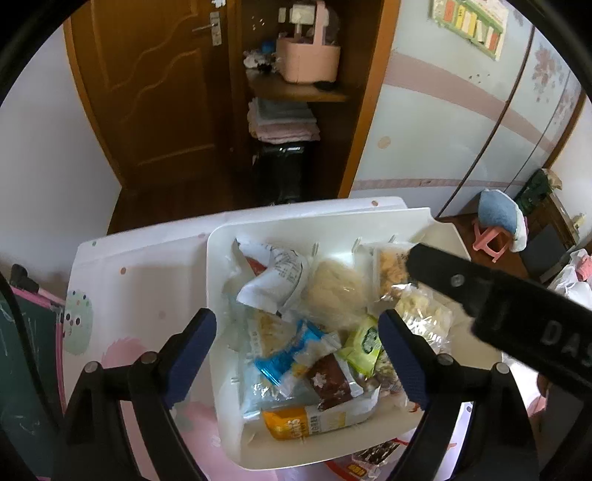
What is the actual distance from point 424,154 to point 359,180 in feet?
1.03

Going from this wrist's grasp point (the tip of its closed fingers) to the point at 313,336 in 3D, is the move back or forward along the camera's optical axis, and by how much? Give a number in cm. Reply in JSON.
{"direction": "forward", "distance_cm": 8.3}

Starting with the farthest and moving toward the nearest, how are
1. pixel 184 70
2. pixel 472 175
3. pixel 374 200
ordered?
1. pixel 472 175
2. pixel 184 70
3. pixel 374 200

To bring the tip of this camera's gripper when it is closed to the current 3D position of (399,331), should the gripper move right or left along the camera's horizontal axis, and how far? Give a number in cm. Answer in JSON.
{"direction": "right", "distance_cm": 4.6}

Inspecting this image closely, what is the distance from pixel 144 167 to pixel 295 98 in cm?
114.0

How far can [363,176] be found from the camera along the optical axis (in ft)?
2.76

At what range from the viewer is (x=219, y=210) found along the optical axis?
3.969 ft

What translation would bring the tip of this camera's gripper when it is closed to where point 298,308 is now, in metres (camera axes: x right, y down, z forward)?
(0.004, 0.025, 0.100)

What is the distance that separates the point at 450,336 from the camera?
10.21 inches

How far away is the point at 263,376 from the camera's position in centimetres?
20.9

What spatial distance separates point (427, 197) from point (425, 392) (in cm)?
125.2

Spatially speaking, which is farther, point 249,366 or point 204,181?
point 204,181

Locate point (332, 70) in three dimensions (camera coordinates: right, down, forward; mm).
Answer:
(124, -594, 568)

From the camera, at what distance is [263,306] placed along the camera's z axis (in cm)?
19.9

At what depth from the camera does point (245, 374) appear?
0.21 m

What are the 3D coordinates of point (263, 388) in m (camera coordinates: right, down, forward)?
(-0.032, 0.145, 0.208)

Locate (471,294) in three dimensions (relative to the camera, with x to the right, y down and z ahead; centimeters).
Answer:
(6.6, 1.6, 6.5)

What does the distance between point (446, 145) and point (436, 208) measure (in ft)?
1.70

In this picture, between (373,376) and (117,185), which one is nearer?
(373,376)

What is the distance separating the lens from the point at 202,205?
121.8 cm

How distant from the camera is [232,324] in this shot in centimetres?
24.3

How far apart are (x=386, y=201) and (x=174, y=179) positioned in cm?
139.4

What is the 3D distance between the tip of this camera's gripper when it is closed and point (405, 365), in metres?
0.07

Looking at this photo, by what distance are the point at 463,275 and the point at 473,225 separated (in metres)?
1.79

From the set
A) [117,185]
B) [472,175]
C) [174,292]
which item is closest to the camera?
[174,292]

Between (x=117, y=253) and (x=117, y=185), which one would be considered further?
(x=117, y=185)

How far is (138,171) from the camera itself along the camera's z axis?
45.63 inches
